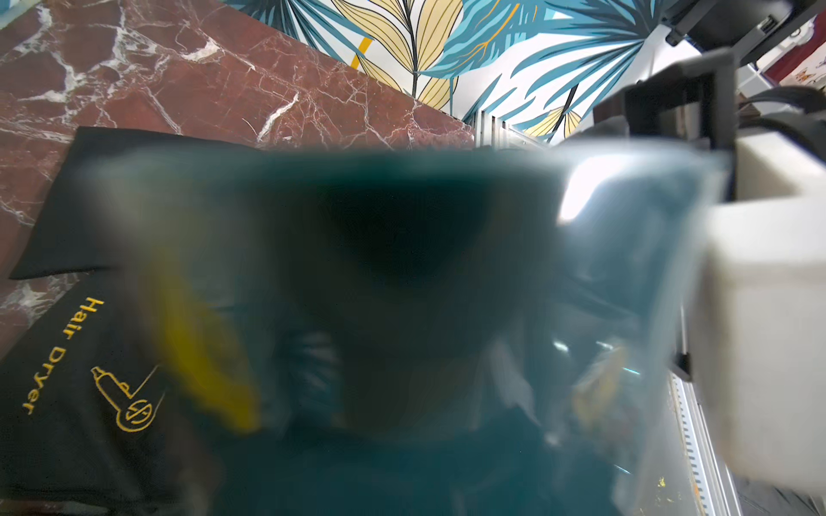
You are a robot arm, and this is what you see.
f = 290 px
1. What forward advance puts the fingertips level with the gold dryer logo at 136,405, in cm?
about 10.9 cm
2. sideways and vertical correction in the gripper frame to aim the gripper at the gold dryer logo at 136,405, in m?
0.243 m left, then 0.136 m down
